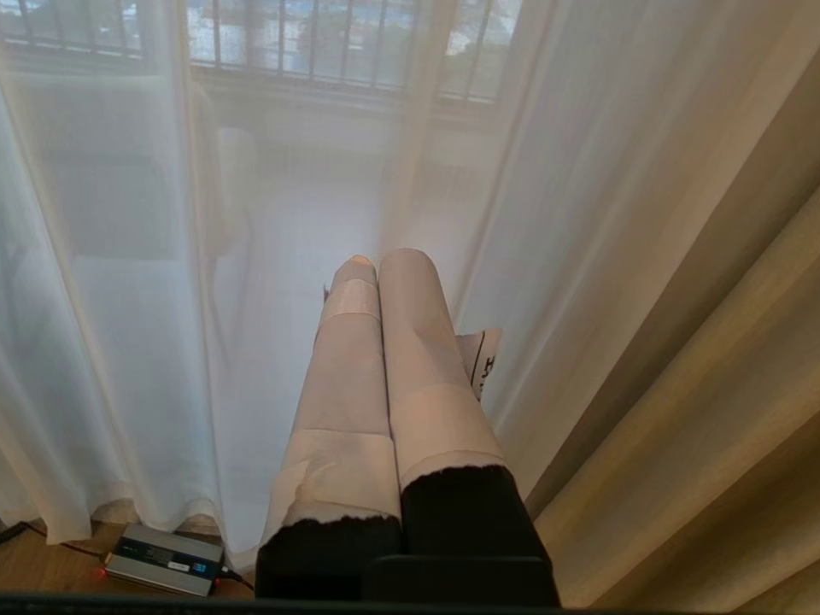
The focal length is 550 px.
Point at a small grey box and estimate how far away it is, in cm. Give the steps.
Pixel: (165, 559)
Opposite edges: (114, 546), (219, 575)
Size in the image = √((219 - 114)² + (575 - 546)²) = 109 px
Real size ≈ 22.3 cm
Depth = focal length · real size / size in the image = 550 · 22.3 / 109 = 112.5 cm
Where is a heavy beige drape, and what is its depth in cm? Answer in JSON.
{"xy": [767, 342], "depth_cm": 47.0}
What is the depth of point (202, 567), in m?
1.10
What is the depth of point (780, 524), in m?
0.55
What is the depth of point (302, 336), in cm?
71.1
